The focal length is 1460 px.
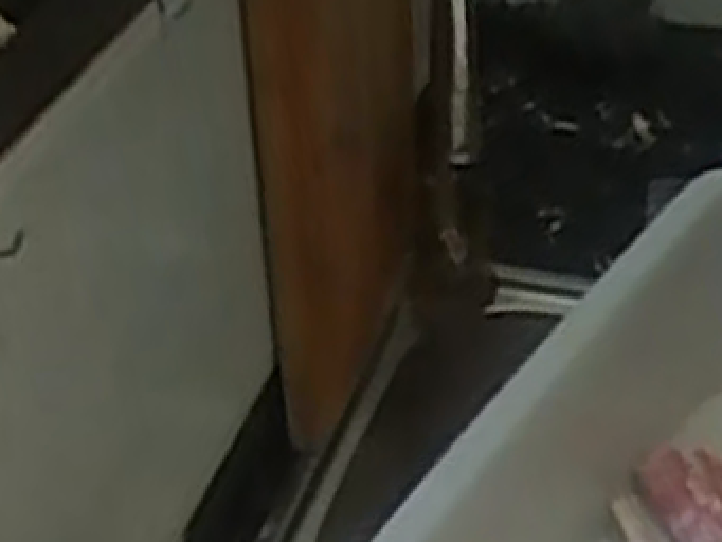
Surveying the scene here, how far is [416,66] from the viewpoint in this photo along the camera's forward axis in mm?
838

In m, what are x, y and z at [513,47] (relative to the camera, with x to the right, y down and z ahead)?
(0.113, -0.165, 1.084)

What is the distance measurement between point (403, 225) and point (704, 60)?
33.3 centimetres

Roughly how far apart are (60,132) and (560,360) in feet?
0.91

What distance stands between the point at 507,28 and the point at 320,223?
0.34 metres

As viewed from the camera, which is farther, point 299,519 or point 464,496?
point 299,519

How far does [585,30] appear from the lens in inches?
43.12

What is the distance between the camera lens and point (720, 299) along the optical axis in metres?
0.81

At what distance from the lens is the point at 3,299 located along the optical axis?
1.838 ft

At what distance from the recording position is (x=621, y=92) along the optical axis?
42.66 inches

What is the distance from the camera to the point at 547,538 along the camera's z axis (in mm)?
778

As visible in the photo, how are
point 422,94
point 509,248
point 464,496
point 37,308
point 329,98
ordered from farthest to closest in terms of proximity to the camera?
point 509,248 → point 422,94 → point 329,98 → point 464,496 → point 37,308

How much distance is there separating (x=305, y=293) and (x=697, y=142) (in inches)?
14.57

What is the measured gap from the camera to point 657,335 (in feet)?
2.57

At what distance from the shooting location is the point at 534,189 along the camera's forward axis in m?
1.02

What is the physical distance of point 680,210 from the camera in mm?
785

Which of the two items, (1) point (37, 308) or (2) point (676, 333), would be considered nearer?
(1) point (37, 308)

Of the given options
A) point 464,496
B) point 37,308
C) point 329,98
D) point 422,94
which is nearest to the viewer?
point 37,308

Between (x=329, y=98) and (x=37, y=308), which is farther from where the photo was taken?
(x=329, y=98)

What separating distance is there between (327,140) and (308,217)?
0.04 meters

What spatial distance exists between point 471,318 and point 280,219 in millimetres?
240

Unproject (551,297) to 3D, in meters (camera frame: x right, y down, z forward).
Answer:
(0.133, 0.019, 1.015)

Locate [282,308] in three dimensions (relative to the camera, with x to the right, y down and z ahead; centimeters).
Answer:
(-4.4, 2.1, 82.2)
